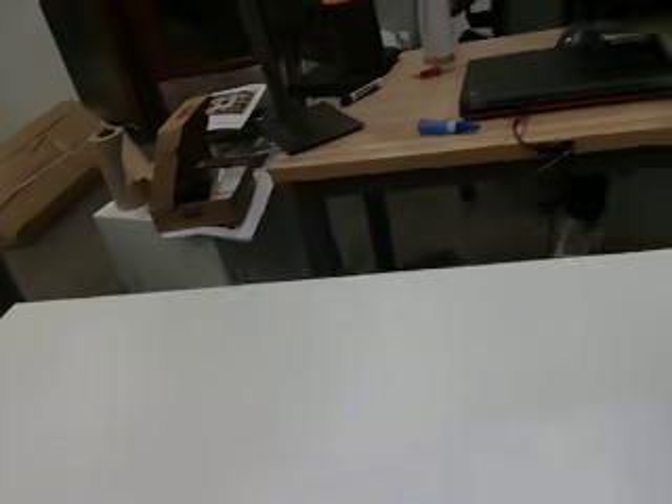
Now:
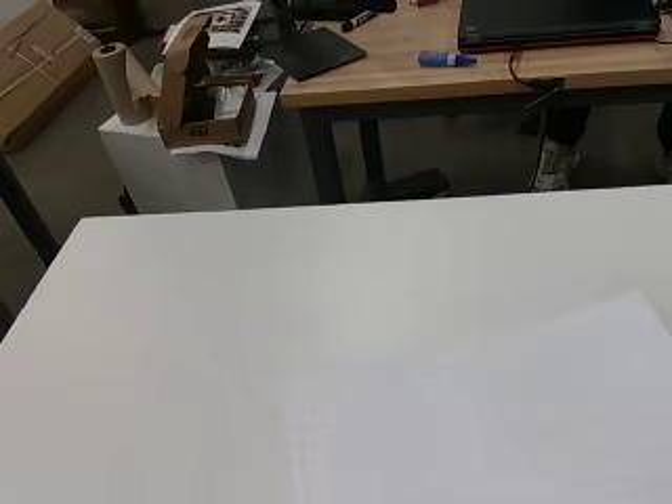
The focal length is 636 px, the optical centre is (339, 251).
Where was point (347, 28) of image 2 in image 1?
[346, 102]
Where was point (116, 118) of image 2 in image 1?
[113, 204]
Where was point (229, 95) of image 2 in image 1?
[227, 176]
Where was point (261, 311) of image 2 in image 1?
[195, 412]
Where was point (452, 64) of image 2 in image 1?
[453, 131]
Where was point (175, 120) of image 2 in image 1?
[167, 202]
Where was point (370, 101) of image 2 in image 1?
[366, 173]
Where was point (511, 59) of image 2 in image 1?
[516, 123]
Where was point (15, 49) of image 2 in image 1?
[38, 144]
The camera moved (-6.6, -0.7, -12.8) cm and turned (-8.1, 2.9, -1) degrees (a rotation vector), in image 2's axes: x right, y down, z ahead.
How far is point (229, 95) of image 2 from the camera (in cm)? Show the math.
Same point in image 1: (227, 176)
Lens distortion: small
Corrected for the turn = (227, 176) rotated by (8.1, -2.9, 1) degrees = (192, 79)
Parallax in x = 192 - 229 = -37 px
Pixels from centre = 192 - 339 = -147 px
Depth = (focal length * move right - pixels from centre * move ahead) / parallax = (636 * (-6.6) - (-147) * (-12.8)) / (-37) = (-4197.6 - 1881.6) / (-37) = -6079.2 / (-37) = 164.3 cm
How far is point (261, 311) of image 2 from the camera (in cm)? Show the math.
Same point in image 1: (195, 412)
Lens distortion: small
Corrected for the turn = (195, 412) rotated by (8.1, -2.9, 1) degrees = (163, 318)
Parallax in x = 163 - 261 = -98 px
Pixels from centre = 163 - 339 = -176 px
Depth = (focal length * move right - pixels from centre * move ahead) / parallax = (636 * (-6.6) - (-176) * (-12.8)) / (-98) = (-4197.6 - 2252.8) / (-98) = -6450.4 / (-98) = 65.8 cm
